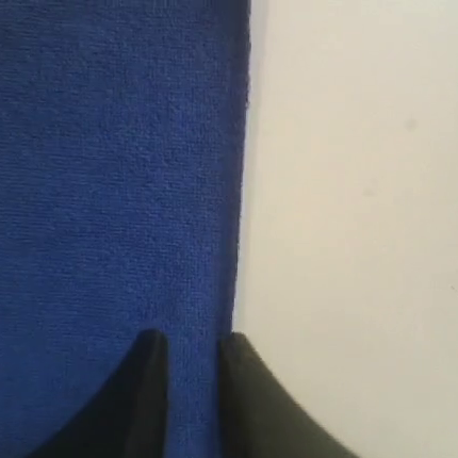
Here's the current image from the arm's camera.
Centering the claw on the blue towel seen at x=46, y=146 means moving it 41 mm left and 42 mm up.
The axial distance from the jaws to the blue towel is 52 mm.
